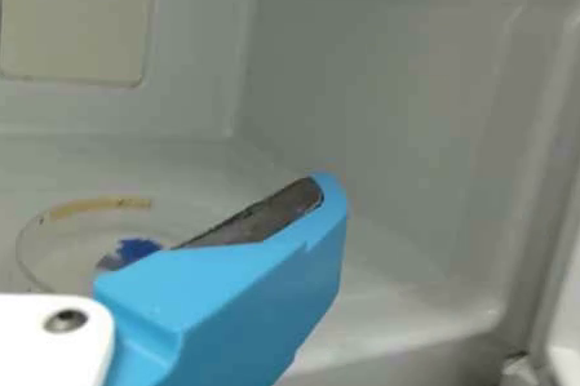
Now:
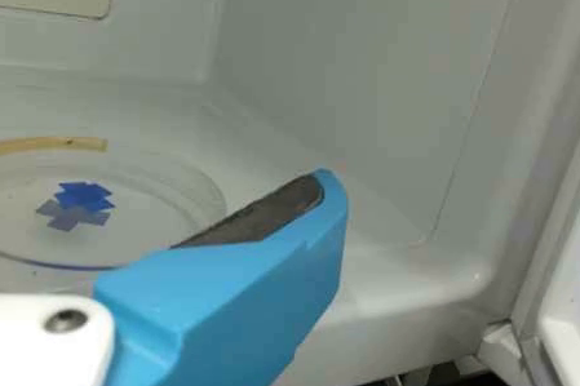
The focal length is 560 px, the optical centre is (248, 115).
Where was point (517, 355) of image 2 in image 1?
[533, 384]
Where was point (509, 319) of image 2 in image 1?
[525, 351]
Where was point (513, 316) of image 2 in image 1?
[529, 349]
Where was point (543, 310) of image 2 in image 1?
[549, 340]
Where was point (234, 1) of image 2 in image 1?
[256, 62]
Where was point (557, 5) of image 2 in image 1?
[542, 66]
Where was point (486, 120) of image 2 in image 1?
[489, 168]
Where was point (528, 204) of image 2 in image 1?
[533, 243]
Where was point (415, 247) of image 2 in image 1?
[434, 286]
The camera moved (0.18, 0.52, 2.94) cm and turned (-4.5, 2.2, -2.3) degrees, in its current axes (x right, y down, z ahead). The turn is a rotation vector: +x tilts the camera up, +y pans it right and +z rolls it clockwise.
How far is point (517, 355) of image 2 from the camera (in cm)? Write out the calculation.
In image 1: (533, 384)
Lens distortion: small
With the camera's turn undone = (533, 384) rotated by (4.5, -2.2, 2.3) degrees = (488, 338)
Shift in x = 488 - 517 = -29 px
Pixels from centre = 488 - 248 = 240 px
Depth = (focal length · move right - pixels from centre · move ahead) / shift = (560 · 0.18 - 240 · 2.94) / (-29) = (100.8 - 705.6) / (-29) = -604.8 / (-29) = 20.9 cm
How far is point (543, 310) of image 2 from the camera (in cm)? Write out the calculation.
In image 1: (549, 340)
Lens distortion: small
With the camera's turn undone = (549, 340) rotated by (4.5, -2.2, 2.3) degrees = (506, 297)
Shift in x = 506 - 543 = -37 px
Pixels from centre = 506 - 248 = 258 px
Depth = (focal length · move right - pixels from centre · move ahead) / shift = (560 · 0.18 - 258 · 2.94) / (-37) = (100.8 - 758.52) / (-37) = -657.72 / (-37) = 17.8 cm
